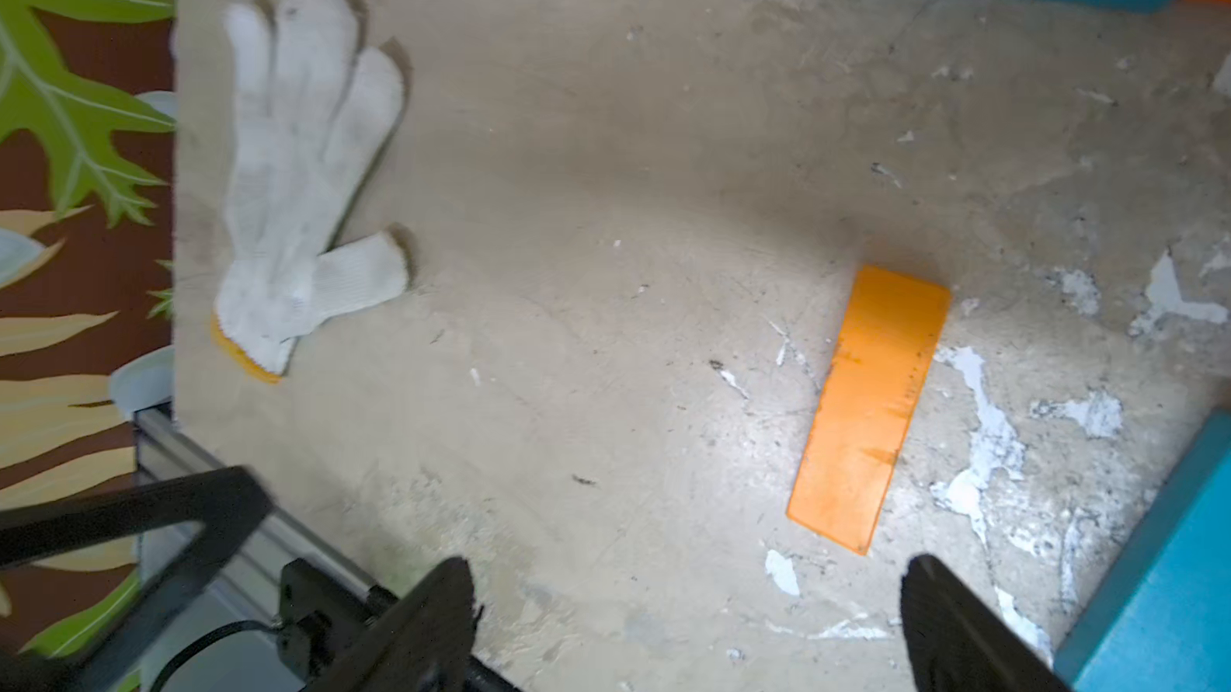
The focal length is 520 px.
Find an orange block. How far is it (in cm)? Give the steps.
Position in the image: (898, 307)
Endpoints: (825, 536), (907, 276)
Apparent size = sqrt((907 - 825)^2 + (536 - 276)^2) = 273 px
Physical size ≈ 8.6 cm
Depth = focal length * physical size / apparent size = 520 * 8.6 / 273 = 16.4 cm
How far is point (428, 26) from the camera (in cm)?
24.9
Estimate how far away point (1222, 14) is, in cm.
13.6
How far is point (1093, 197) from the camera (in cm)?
15.1
